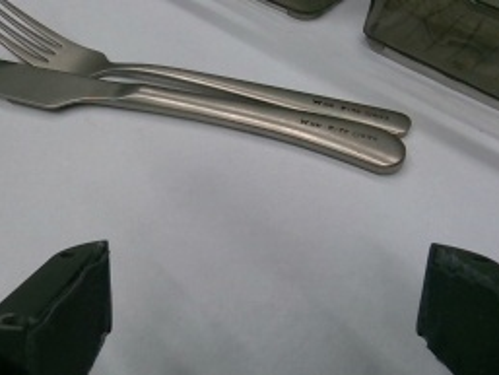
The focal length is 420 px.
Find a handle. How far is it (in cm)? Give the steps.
Pixel: (350, 140)
Edges: (129, 87), (404, 157)
Apparent size = √((404 − 129)² + (157 − 87)²) = 284 px
True size ≈ 11.0 cm
Depth = focal length × true size ÷ apparent size = 420 × 11.0 ÷ 284 = 16.3 cm
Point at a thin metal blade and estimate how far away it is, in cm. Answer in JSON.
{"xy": [33, 86], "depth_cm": 17.6}
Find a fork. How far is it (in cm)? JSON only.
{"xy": [41, 47], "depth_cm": 19.4}
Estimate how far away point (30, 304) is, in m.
0.066
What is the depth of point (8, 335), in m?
0.060
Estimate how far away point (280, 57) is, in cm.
18.6
